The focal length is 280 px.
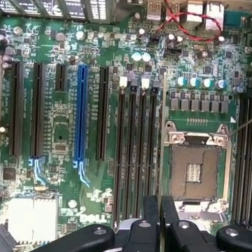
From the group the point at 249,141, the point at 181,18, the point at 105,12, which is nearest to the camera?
the point at 105,12

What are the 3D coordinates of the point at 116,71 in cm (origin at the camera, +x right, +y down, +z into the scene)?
(-0.9, -5.3, 26.8)

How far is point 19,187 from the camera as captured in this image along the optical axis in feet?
0.882

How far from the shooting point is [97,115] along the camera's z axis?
10.53 inches

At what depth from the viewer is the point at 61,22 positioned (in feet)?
0.859

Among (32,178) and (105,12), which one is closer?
(105,12)

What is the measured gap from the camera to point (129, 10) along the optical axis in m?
0.263

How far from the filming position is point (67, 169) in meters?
0.271

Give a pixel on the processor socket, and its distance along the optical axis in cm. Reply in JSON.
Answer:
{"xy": [193, 172], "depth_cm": 27.8}

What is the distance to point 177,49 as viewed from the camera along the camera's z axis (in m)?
0.262

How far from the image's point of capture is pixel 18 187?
0.269 meters

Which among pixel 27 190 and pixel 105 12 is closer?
pixel 105 12

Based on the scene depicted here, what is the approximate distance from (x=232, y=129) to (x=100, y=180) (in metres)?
0.144

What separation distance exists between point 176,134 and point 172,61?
0.235ft

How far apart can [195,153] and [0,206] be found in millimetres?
198

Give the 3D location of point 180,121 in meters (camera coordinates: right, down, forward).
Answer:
(0.055, -0.005, 0.275)

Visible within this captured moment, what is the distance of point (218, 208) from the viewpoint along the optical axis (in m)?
0.279

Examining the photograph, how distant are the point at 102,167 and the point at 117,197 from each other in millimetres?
33
